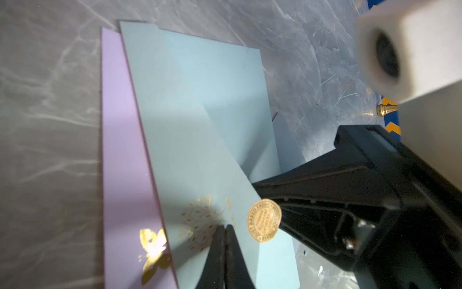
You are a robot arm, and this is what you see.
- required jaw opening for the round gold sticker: 0.022 m.
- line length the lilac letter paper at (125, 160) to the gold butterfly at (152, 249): 0.045 m.
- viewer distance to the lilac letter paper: 0.080 m.
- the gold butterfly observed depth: 0.083 m.
